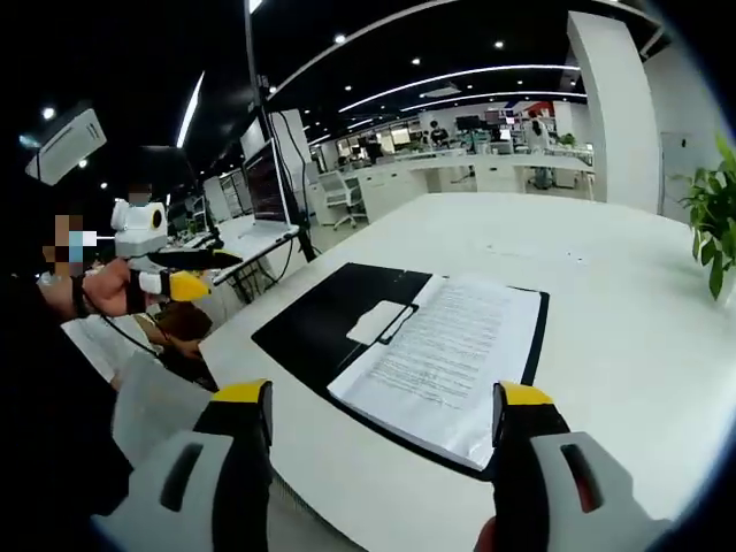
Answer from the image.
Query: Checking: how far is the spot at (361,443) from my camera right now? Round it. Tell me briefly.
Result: About 23 centimetres.
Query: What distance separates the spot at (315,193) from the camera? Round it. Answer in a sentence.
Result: It's roughly 347 centimetres from the lens.
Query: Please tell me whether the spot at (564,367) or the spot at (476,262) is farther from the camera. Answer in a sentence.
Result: That would be the spot at (476,262).
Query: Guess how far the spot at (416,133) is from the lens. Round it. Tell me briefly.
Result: 501 centimetres.
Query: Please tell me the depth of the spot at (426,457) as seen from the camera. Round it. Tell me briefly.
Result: Around 20 centimetres.
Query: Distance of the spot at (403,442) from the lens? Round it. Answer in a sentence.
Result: The depth is 22 centimetres.
